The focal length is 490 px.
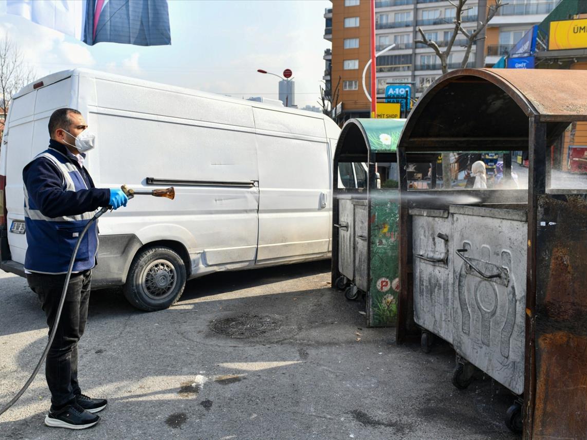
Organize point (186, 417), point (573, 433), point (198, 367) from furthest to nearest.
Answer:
point (198, 367), point (186, 417), point (573, 433)

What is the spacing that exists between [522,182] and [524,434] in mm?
3534

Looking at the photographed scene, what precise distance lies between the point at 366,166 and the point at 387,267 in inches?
129

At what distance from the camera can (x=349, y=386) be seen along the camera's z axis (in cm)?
381

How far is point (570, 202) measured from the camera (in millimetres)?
2687

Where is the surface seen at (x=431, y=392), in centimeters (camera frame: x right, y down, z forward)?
(103, 129, 370)

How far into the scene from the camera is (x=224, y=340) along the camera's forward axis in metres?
4.86

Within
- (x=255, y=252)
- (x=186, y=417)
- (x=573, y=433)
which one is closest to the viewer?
(x=573, y=433)

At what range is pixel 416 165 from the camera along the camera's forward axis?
8055mm

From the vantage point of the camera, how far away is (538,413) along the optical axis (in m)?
2.73

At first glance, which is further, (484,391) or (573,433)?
(484,391)

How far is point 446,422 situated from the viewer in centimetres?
325

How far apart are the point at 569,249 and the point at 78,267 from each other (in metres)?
2.89

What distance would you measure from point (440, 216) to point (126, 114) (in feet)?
11.5

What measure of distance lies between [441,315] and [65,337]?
9.16 ft

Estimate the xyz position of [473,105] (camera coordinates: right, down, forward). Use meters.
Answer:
(1.56, -0.99, 4.31)

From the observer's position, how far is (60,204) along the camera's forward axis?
2.87 m

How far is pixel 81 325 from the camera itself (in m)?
3.28

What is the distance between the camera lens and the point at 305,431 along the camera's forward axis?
3.12 m

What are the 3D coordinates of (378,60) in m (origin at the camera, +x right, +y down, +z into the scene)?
(12.04, -22.64, 70.11)

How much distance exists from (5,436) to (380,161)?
4.57 metres

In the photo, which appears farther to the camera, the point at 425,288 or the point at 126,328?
the point at 126,328

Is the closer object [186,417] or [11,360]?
[186,417]
